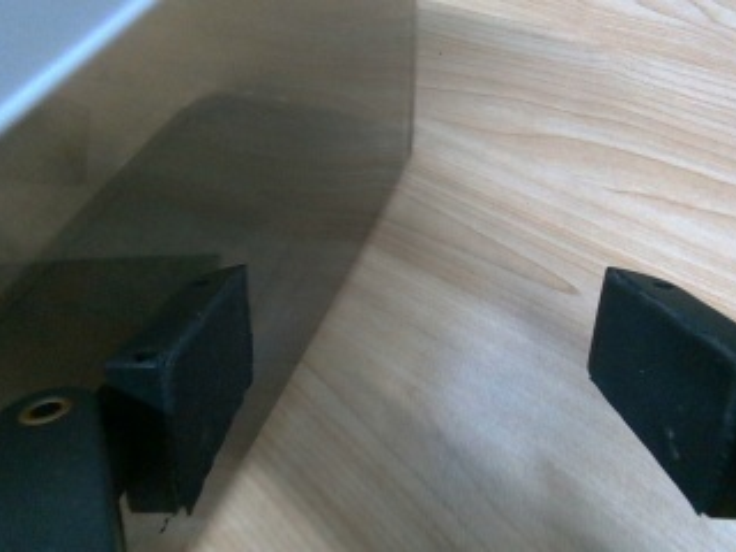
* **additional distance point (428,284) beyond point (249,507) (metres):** 0.03
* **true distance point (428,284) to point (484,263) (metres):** 0.02
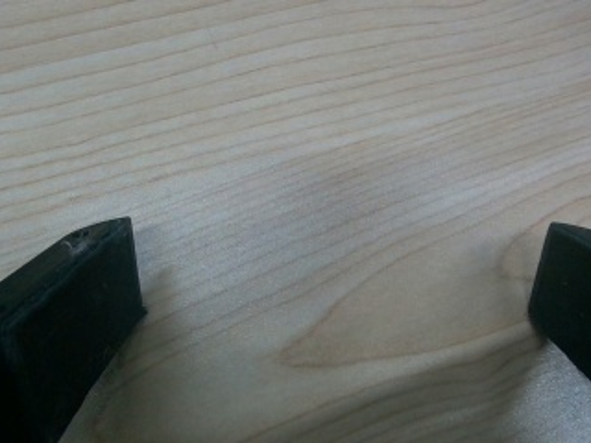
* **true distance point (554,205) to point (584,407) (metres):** 0.05
